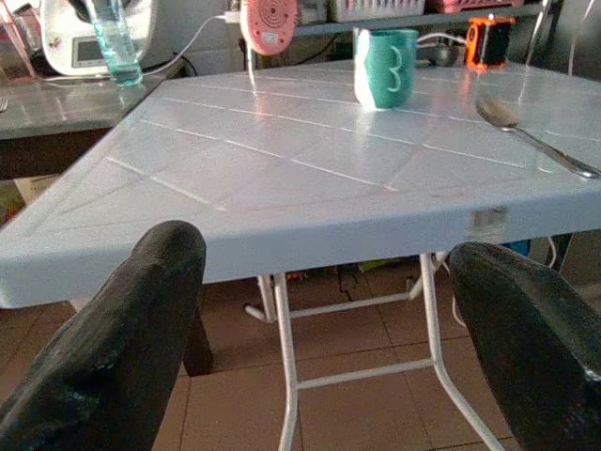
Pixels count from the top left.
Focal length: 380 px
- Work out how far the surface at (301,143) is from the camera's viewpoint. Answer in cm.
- 42.8 cm
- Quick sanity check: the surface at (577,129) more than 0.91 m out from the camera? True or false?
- false
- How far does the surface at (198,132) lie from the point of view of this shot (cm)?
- 50.2 cm
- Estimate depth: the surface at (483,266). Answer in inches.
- 3.4 in
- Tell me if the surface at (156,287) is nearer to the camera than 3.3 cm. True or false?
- false
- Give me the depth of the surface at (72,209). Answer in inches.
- 12.8 in
